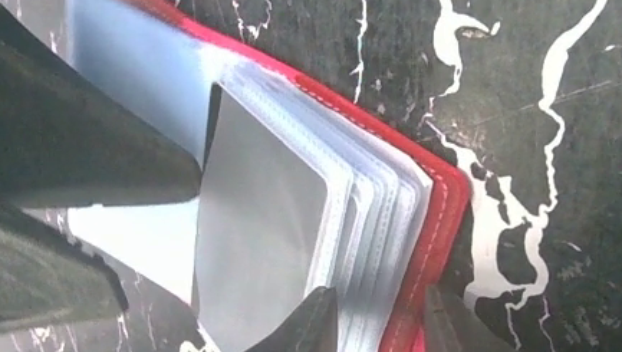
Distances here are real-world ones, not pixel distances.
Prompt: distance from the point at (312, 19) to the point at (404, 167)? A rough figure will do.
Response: About 2 inches

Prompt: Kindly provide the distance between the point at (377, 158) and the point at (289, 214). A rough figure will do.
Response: About 1 inch

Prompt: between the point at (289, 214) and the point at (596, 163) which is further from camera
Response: The point at (289, 214)

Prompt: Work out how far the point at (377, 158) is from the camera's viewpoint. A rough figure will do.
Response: About 6 inches

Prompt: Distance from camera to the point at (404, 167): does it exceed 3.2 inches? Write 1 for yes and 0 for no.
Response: 1

